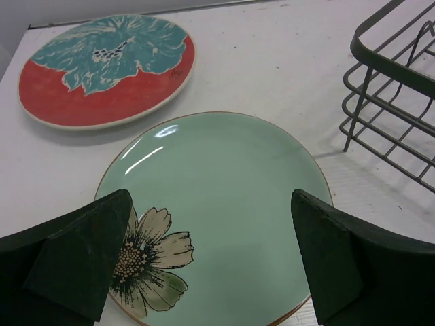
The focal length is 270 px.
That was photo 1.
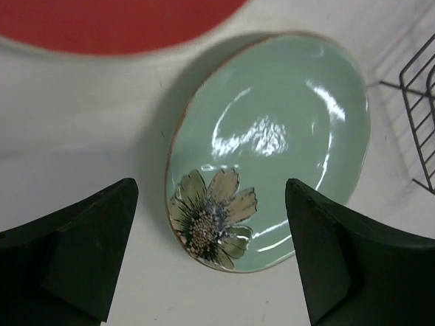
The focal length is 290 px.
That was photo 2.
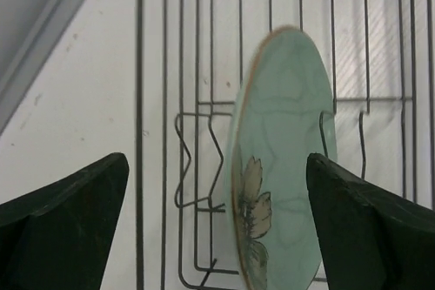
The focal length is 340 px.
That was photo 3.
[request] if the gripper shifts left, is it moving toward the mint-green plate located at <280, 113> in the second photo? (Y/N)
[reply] N
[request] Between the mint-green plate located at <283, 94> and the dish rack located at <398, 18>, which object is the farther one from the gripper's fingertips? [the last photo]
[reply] the dish rack
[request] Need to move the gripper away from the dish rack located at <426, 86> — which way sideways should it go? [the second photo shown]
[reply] left
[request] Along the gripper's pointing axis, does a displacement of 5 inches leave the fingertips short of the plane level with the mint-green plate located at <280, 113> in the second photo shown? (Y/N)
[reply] N
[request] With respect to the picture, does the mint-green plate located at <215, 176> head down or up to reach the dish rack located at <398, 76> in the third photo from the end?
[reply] up
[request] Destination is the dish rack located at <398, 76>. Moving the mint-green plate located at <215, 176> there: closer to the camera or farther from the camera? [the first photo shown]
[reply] closer
